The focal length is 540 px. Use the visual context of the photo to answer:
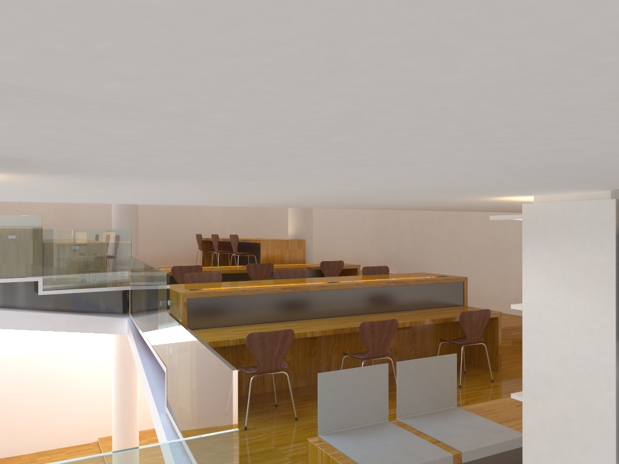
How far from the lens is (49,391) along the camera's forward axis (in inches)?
398

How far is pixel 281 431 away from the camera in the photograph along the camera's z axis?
3.81m

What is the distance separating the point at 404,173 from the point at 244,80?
2.47 feet

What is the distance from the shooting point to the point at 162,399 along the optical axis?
468 centimetres

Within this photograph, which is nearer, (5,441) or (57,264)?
(57,264)

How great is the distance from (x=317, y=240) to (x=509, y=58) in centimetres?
1147

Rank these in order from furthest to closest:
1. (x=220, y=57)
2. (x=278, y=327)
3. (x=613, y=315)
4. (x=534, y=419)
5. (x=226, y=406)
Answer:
1. (x=278, y=327)
2. (x=226, y=406)
3. (x=534, y=419)
4. (x=613, y=315)
5. (x=220, y=57)

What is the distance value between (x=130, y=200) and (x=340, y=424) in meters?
1.65

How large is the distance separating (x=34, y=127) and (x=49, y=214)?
10512 millimetres

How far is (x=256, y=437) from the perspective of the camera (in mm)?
3699

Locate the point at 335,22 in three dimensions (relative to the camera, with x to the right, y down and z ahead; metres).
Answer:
(0.02, -0.13, 0.32)

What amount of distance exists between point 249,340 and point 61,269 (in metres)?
4.01

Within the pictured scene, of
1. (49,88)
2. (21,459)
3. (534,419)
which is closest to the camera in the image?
(49,88)

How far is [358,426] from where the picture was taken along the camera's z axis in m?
2.96

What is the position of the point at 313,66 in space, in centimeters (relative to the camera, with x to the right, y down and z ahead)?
(0, -13, 41)

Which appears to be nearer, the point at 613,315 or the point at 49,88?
the point at 49,88

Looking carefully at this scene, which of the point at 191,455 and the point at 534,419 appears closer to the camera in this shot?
the point at 534,419

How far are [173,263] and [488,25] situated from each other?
1130cm

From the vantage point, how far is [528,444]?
1.91 meters

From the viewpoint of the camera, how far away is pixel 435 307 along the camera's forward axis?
5722 millimetres

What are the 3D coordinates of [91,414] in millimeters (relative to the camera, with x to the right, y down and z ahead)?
(-4250, 3566, 10455)

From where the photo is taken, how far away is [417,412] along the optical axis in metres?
3.16

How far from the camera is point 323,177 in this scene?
48.7 inches
